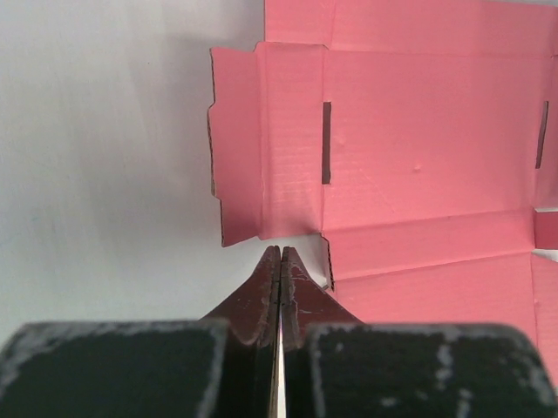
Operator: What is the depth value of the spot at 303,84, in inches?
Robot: 6.0
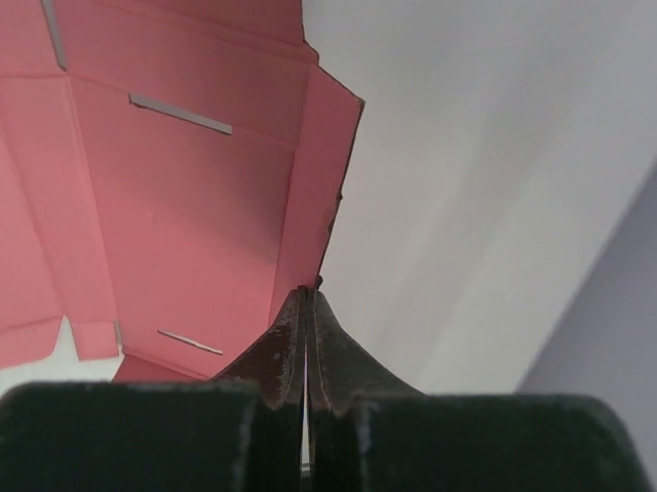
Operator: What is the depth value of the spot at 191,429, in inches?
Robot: 1.2
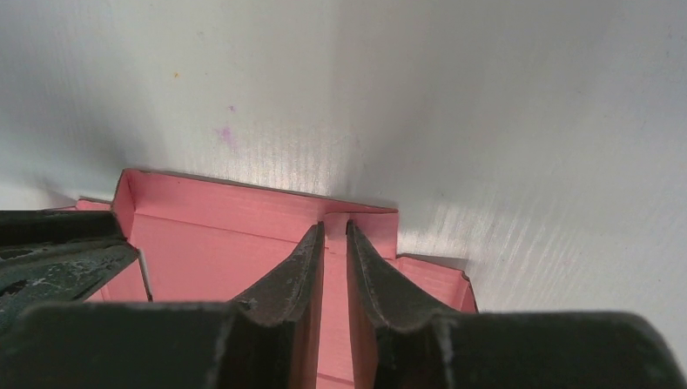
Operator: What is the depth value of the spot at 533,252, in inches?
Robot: 5.6
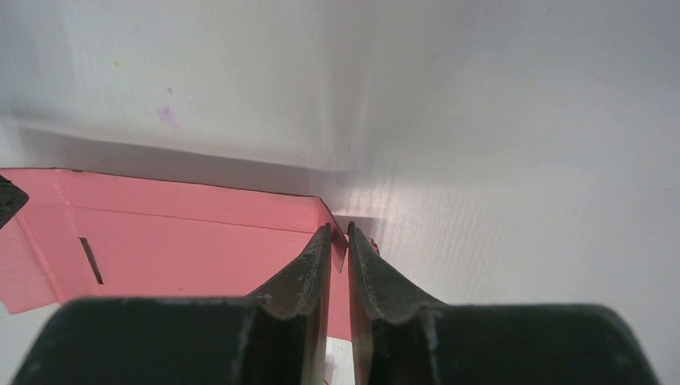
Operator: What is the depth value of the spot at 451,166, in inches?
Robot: 6.5
